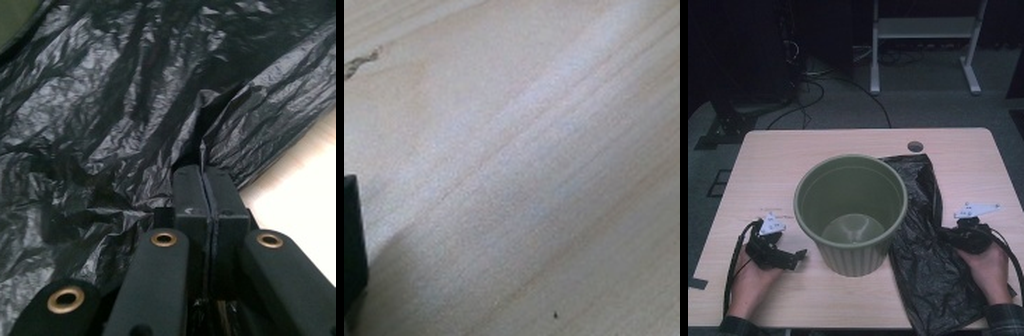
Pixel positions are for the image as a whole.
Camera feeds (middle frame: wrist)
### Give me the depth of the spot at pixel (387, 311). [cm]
The spot at pixel (387, 311) sits about 9.5cm away.

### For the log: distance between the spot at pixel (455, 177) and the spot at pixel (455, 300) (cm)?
2.8cm or so.

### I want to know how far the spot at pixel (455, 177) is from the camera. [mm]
Maybe 107mm.

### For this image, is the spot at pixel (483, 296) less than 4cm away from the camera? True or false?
False

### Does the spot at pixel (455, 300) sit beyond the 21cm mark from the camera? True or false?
False

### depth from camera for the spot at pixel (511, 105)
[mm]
Its depth is about 115mm.

